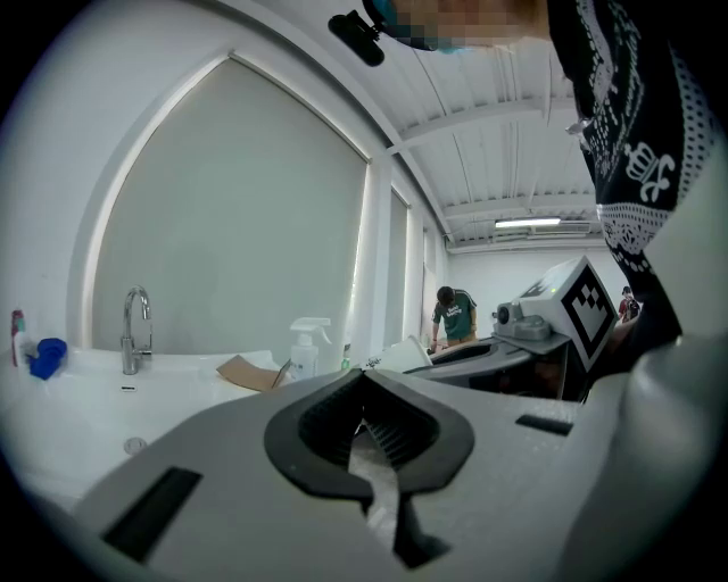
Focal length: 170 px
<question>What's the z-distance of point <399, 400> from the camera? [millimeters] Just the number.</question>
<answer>67</answer>
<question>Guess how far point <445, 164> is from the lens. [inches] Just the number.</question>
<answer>75.1</answer>
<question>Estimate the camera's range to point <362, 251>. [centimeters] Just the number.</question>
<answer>146.8</answer>
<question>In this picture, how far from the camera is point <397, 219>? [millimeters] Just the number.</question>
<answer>2251</answer>
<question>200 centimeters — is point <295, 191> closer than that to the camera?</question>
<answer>Yep</answer>
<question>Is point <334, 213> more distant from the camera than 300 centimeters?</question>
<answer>Nope</answer>
